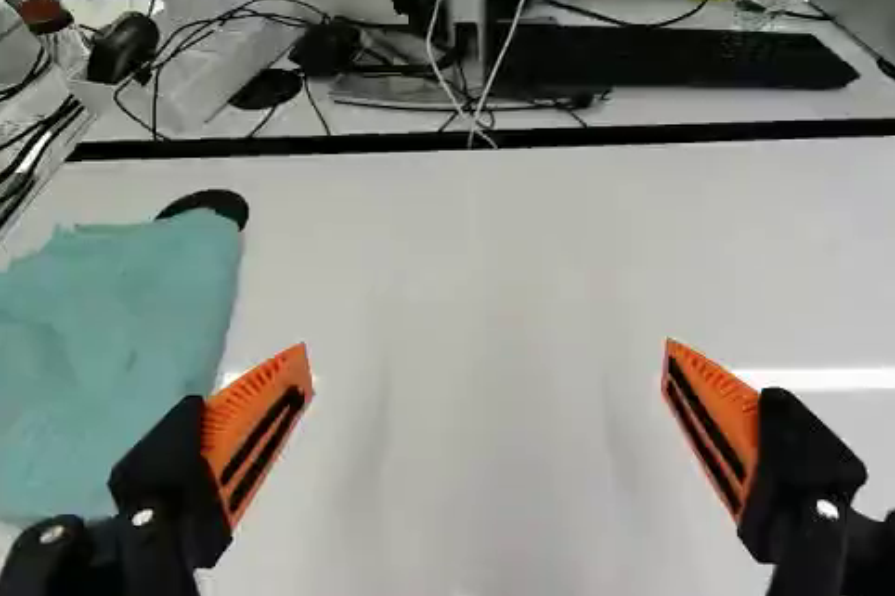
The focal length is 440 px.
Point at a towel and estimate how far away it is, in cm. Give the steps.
Pixel: (93, 353)
Edges: (17, 524), (110, 225)
Apparent size = sqrt((110 - 17)**2 + (524 - 225)**2) = 313 px
Actual size ~ 23.6 cm
Depth = focal length * actual size / apparent size = 440 * 23.6 / 313 = 33.2 cm
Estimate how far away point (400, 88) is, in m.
0.527
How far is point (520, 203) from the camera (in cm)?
42.8
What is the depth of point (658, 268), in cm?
38.0
